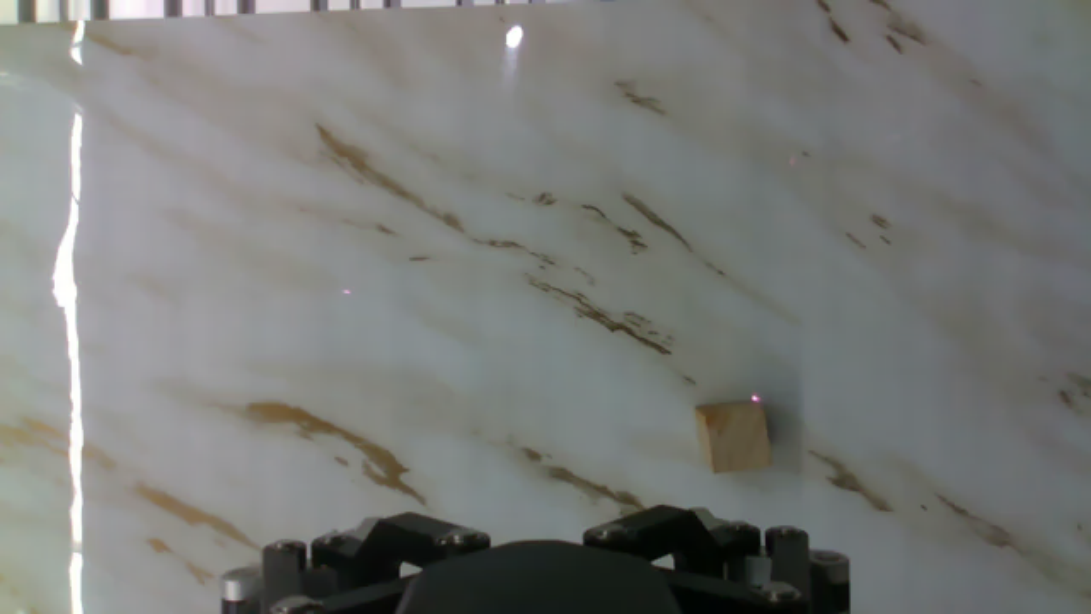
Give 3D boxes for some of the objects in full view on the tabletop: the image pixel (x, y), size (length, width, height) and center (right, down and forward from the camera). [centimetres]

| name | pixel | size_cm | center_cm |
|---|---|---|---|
| wooden block | [732, 435] | [3.3, 3.3, 2.6] | [9.8, 6.7, 41.0] |

